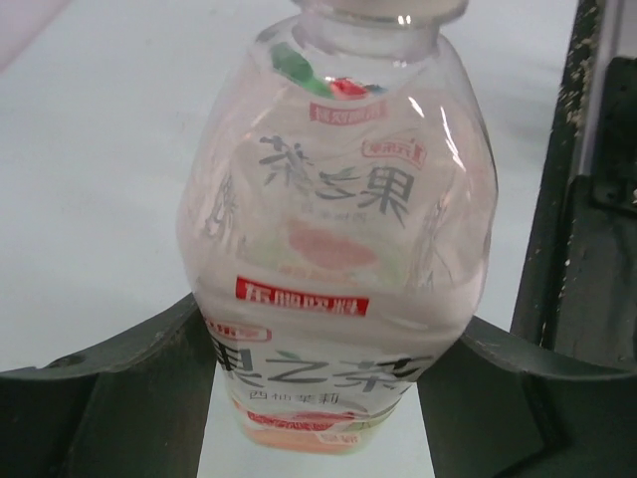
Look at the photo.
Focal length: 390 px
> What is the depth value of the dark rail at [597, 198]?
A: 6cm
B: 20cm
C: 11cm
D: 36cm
D
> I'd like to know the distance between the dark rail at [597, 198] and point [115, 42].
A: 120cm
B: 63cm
B
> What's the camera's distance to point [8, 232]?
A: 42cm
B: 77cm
A
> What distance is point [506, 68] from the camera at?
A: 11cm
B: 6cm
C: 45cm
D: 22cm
C
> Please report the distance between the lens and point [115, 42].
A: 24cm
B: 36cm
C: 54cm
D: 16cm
C
